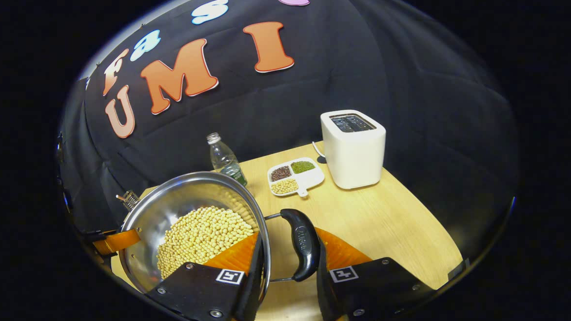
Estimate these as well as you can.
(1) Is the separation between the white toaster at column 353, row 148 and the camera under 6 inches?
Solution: no
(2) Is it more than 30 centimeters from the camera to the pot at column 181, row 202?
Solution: no
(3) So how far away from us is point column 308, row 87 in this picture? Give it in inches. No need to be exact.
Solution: Estimated at 23 inches.
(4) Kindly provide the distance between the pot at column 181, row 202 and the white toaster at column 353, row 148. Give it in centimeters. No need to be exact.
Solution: Estimated: 33 centimeters.
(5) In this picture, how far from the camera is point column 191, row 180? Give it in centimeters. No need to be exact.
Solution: 20 centimeters from the camera.
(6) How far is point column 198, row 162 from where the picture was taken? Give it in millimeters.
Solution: Roughly 670 millimeters from the viewpoint.
